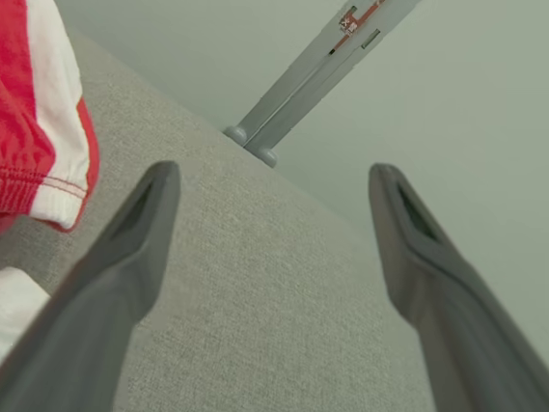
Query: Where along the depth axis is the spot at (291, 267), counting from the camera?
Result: It's about 36.8 centimeters away.
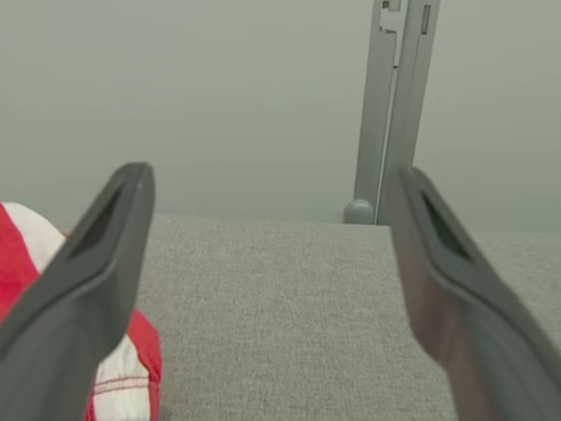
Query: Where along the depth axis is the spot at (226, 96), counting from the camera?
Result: It's about 72.3 centimeters away.
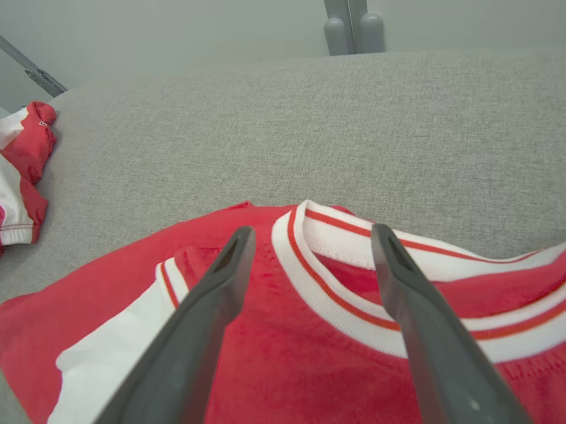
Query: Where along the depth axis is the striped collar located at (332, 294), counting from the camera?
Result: It's about 12.1 centimeters away.
